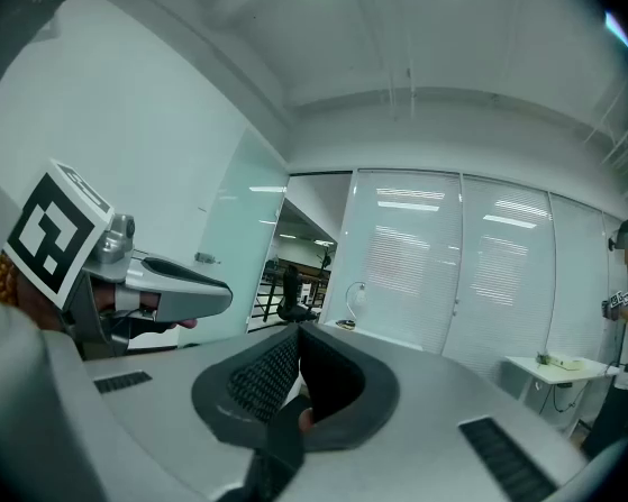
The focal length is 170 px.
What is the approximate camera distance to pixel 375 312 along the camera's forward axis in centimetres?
145.0

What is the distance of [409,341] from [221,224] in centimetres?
204.0

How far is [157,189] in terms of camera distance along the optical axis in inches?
37.24

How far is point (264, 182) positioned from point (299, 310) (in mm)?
2019

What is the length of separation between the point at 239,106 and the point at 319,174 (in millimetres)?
1379

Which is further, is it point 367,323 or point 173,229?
point 367,323

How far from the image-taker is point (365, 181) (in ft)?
5.85

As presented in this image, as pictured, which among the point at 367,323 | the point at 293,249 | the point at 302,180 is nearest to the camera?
the point at 367,323

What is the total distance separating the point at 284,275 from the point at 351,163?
1.88 meters

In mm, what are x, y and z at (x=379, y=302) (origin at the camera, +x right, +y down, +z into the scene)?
(586, 466, 1462)

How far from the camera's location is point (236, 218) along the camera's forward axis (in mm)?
1661

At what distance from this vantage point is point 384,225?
1602 mm

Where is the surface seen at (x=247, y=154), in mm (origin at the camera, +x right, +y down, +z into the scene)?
(-724, -1070, 1608)

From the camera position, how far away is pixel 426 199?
1478mm

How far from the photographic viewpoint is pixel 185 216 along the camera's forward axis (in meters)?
1.20

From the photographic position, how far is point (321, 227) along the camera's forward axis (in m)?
3.63

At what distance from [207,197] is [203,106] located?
0.89 m

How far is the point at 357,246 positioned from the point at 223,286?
1608 millimetres

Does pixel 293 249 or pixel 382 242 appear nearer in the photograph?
pixel 382 242

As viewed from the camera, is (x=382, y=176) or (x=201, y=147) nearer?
(x=201, y=147)

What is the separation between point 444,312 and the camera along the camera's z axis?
3.994 feet

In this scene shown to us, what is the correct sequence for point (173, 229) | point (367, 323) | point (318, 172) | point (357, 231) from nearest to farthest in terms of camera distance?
1. point (173, 229)
2. point (367, 323)
3. point (357, 231)
4. point (318, 172)

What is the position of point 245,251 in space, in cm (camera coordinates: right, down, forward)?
(-78.7, 0.6, 184.8)
